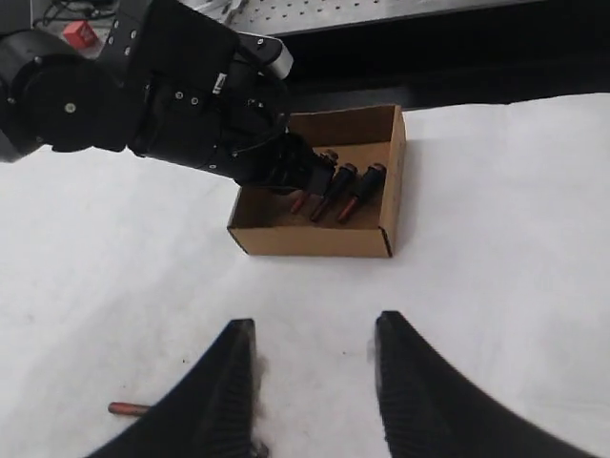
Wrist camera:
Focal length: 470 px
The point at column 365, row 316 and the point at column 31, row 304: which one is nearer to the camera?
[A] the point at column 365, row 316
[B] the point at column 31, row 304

[A]

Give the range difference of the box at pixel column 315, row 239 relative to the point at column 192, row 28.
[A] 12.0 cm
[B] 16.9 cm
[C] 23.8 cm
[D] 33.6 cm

[A]

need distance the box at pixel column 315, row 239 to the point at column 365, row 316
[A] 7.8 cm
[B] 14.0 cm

[A]

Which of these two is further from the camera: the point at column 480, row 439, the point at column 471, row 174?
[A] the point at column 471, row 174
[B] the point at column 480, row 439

[A]

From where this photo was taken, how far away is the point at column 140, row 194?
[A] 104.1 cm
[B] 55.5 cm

[B]

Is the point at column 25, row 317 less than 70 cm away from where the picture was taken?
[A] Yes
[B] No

[A]

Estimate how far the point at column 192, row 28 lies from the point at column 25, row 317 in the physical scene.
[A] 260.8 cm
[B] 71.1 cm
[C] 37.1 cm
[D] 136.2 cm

[C]

